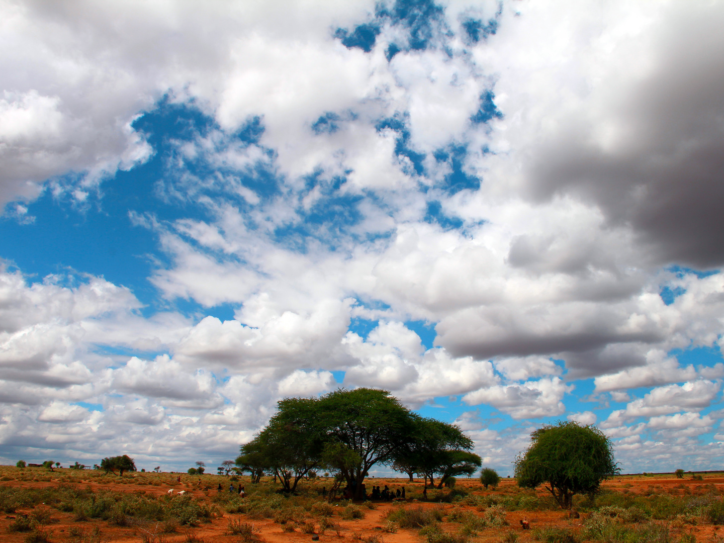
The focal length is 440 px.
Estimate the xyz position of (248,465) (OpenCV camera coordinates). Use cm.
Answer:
(-1703, 2985, 6680)

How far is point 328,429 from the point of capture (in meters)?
48.7

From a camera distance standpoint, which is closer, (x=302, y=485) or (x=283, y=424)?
(x=283, y=424)

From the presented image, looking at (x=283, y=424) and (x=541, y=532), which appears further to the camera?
(x=283, y=424)

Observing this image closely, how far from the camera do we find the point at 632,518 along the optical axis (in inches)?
929

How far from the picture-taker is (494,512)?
2794 cm

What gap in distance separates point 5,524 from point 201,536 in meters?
10.00

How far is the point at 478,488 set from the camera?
7854 centimetres

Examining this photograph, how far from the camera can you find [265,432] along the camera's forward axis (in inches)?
2010

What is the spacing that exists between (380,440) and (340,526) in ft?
86.1

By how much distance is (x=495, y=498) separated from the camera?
140 feet

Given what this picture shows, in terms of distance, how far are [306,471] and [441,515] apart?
24.2 metres

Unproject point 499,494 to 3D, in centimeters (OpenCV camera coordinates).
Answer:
(1655, 2736, 5245)

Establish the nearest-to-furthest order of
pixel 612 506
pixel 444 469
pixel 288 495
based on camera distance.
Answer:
pixel 612 506, pixel 288 495, pixel 444 469

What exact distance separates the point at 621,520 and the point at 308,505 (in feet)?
72.5

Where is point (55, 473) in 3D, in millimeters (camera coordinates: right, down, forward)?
(-55246, 37155, 80778)

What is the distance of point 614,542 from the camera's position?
17.1 m

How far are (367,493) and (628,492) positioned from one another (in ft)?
103

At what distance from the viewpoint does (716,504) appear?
83.5 feet

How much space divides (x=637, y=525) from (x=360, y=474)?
3155 cm

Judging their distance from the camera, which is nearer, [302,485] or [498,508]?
[498,508]

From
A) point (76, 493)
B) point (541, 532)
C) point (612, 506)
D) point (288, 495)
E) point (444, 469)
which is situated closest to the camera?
point (541, 532)

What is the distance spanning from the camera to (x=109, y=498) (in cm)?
3017
